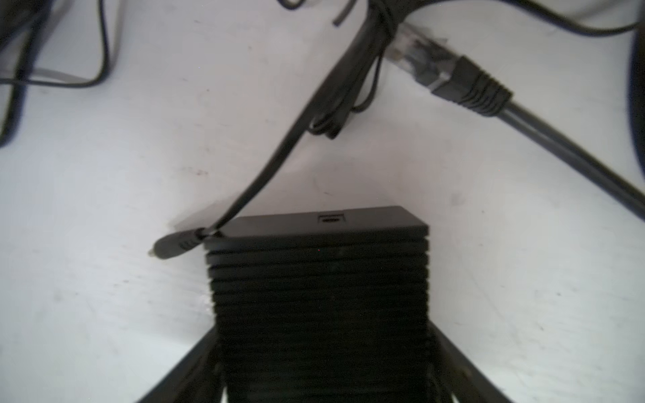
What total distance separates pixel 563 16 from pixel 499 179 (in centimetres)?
5.7

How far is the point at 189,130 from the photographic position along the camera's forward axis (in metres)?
0.088

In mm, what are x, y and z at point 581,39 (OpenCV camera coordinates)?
(94, -53, 81)

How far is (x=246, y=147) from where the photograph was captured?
0.089 meters

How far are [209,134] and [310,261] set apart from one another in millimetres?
61

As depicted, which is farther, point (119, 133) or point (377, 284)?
point (119, 133)

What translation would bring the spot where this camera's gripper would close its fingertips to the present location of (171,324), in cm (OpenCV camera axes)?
(-6.5, 0.2, 0.5)

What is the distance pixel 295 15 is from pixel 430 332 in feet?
0.386

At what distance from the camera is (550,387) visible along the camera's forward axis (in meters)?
0.098

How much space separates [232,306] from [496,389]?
7.6 cm

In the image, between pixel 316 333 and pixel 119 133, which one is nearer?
pixel 316 333

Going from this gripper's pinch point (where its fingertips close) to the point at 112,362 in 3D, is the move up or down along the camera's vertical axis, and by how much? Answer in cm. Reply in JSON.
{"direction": "down", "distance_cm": 1.8}

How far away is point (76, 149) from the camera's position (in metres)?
0.090

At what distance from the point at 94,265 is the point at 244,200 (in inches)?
2.81

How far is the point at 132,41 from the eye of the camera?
85 mm

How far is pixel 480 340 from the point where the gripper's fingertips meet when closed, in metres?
0.069

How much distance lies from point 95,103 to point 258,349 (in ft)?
0.346

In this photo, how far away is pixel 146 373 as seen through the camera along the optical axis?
0.334 ft

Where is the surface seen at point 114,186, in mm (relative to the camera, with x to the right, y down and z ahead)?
(-84, -4, 91)

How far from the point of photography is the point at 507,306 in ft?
0.309

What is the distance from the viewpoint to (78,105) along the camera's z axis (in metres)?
0.088

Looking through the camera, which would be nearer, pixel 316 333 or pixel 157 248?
pixel 316 333

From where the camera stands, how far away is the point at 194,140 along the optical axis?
0.291 ft

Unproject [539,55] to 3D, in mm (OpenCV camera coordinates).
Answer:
(79, -48, 82)

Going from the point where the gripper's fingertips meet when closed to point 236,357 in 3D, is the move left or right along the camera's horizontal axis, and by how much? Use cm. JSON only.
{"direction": "left", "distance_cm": 2.5}
